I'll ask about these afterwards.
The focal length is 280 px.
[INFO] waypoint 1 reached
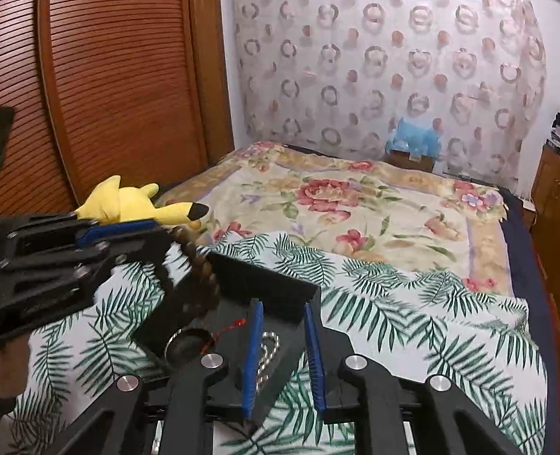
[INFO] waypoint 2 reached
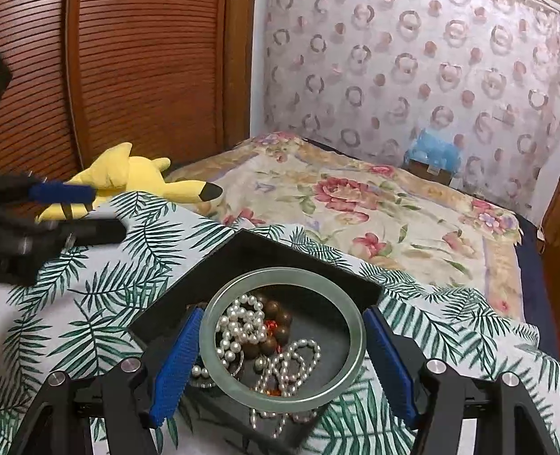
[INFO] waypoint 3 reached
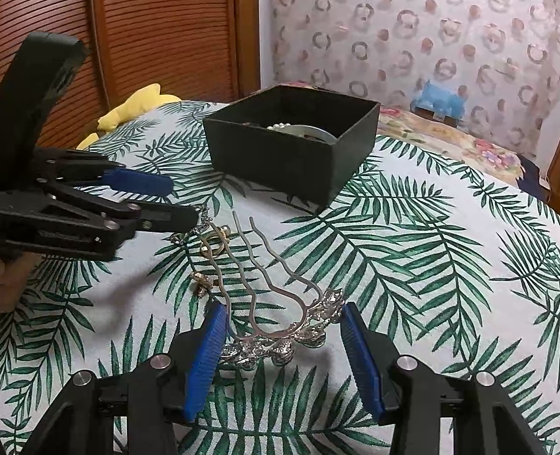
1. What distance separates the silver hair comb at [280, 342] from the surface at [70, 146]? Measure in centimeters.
~104.4 centimeters
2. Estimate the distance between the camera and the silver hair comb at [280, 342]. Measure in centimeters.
~11.3 centimeters
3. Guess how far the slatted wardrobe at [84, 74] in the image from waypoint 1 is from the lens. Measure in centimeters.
~67.5 centimeters
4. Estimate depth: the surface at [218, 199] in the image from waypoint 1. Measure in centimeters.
~103.6 centimeters
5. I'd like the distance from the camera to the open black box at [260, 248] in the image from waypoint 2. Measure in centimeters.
~22.7 centimeters
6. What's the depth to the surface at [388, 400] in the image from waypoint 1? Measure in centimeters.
~5.9 centimeters
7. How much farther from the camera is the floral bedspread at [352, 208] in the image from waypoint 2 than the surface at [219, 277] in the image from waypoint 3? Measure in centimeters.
77.1 centimeters
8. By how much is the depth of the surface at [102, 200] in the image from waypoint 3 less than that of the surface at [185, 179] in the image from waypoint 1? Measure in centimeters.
110.5 centimeters
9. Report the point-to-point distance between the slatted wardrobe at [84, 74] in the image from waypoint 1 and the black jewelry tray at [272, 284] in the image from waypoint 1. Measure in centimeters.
~99.9 centimeters
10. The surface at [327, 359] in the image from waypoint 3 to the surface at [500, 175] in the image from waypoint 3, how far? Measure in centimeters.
~116.3 centimeters
